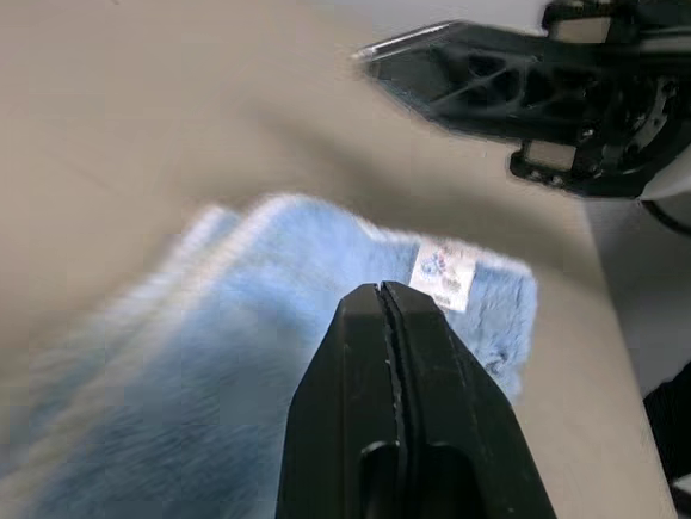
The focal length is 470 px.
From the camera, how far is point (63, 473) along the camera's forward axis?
0.387ft

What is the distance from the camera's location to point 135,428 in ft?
0.43

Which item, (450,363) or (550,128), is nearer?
(450,363)

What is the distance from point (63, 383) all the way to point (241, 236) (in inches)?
3.11

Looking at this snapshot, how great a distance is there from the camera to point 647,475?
208 millimetres

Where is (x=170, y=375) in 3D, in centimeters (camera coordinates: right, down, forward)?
(-5.5, 3.6, 14.5)

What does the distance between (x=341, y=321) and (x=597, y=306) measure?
26.3 cm

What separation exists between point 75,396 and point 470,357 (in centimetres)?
11.6

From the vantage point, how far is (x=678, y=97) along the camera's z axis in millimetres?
141

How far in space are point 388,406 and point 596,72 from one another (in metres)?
0.12

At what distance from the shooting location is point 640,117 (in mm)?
147

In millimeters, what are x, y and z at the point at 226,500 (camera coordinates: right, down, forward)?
(-32, 66, 127)

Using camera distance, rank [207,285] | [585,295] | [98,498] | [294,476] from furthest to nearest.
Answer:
[585,295] → [207,285] → [98,498] → [294,476]

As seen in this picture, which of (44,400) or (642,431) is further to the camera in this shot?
(642,431)

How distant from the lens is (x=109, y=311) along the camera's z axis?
0.516ft

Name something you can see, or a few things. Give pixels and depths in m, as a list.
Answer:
- small white label (442, 272): 0.209 m

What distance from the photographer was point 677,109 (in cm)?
14.2

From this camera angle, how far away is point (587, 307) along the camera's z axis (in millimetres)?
285
